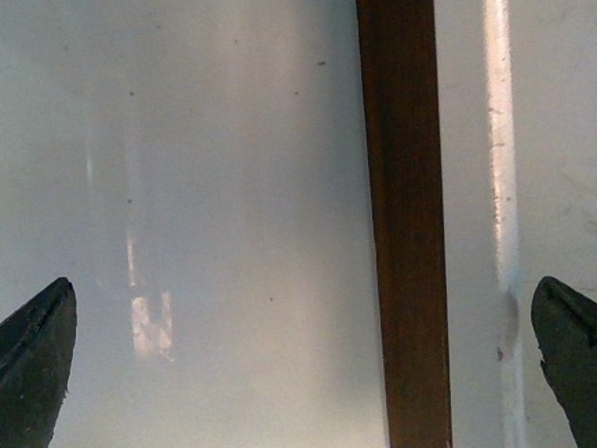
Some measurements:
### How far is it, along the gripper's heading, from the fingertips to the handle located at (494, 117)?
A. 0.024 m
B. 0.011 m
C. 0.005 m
A

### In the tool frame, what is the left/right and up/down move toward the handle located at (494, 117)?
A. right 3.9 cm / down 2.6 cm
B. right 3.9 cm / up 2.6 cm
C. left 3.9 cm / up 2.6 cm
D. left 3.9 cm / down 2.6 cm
B

